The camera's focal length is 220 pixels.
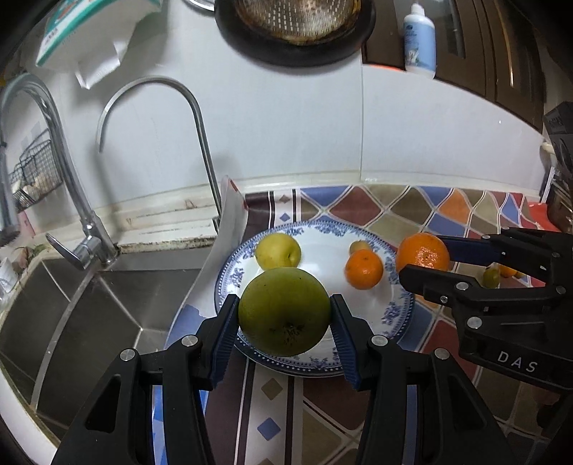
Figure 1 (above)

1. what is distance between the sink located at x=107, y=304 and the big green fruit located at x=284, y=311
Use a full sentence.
From the sink located at x=107, y=304 to the big green fruit located at x=284, y=311 it is 33.1 cm.
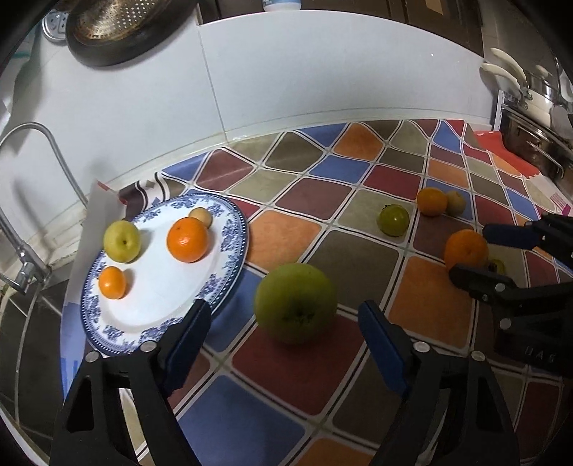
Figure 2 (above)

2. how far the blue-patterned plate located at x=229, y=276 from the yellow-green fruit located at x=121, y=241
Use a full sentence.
The blue-patterned plate located at x=229, y=276 and the yellow-green fruit located at x=121, y=241 sit about 13.8 cm from each other.
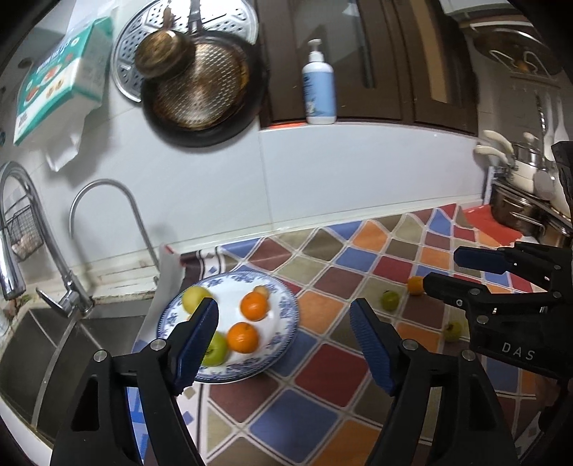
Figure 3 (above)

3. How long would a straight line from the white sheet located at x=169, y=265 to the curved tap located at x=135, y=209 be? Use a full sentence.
From the white sheet located at x=169, y=265 to the curved tap located at x=135, y=209 it is 12.2 cm.
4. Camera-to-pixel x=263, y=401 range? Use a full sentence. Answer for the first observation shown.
Pixel x=263, y=401 appears at a camera distance of 14.3 cm.
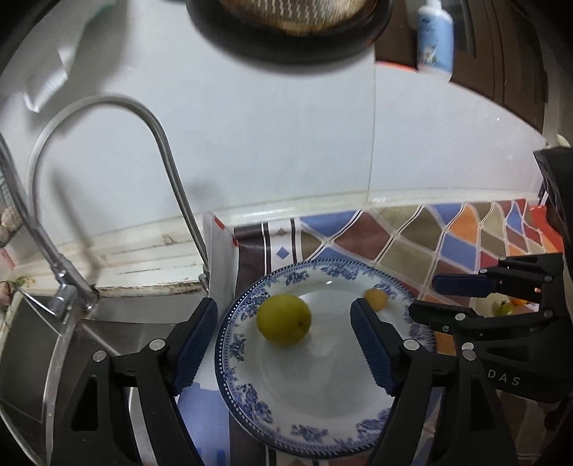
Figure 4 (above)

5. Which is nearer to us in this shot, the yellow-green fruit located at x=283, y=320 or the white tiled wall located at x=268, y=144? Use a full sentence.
From the camera's viewpoint, the closer of the yellow-green fruit located at x=283, y=320 and the white tiled wall located at x=268, y=144 is the yellow-green fruit.
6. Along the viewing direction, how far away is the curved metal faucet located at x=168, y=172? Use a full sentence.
In camera coordinates, the curved metal faucet located at x=168, y=172 has a depth of 15.6 cm.
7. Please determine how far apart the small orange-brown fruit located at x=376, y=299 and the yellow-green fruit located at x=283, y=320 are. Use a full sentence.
Measured point to point, the small orange-brown fruit located at x=376, y=299 and the yellow-green fruit located at x=283, y=320 are 10.0 cm apart.
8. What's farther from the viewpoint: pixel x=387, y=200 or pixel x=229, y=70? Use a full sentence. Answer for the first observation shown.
Of pixel x=387, y=200 and pixel x=229, y=70, the camera is farther from pixel x=387, y=200.
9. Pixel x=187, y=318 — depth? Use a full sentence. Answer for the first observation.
Pixel x=187, y=318 sits 20.2 cm from the camera.
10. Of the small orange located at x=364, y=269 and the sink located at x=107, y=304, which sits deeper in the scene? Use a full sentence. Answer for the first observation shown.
Given the small orange located at x=364, y=269 and the sink located at x=107, y=304, the farther one from the lens is the sink.
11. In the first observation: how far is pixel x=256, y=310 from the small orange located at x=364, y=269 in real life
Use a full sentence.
From the small orange located at x=364, y=269 to pixel x=256, y=310 it is 14.8 cm.
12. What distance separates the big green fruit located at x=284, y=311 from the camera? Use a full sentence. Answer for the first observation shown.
The big green fruit located at x=284, y=311 is at a depth of 9.4 cm.
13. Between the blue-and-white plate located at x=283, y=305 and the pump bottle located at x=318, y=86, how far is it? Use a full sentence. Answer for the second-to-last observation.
The 3D distance between the pump bottle located at x=318, y=86 and the blue-and-white plate located at x=283, y=305 comes to 38.9 cm.
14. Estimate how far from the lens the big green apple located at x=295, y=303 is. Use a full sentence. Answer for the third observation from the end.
In camera coordinates, the big green apple located at x=295, y=303 has a depth of 11.0 cm.
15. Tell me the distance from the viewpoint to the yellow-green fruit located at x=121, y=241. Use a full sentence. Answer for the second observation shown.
The scene depth at the yellow-green fruit located at x=121, y=241 is 19.0 cm.
